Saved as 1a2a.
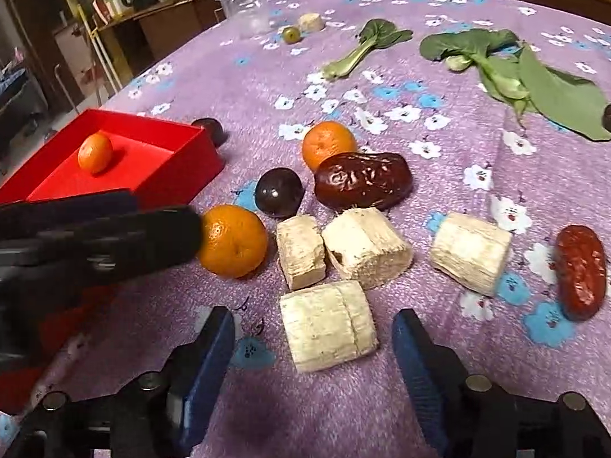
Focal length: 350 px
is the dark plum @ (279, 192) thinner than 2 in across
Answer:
yes
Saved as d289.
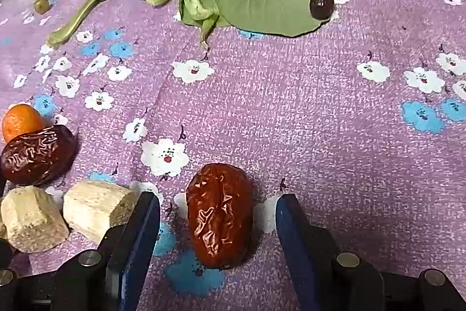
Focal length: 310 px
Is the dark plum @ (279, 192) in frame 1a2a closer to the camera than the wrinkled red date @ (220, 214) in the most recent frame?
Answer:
no
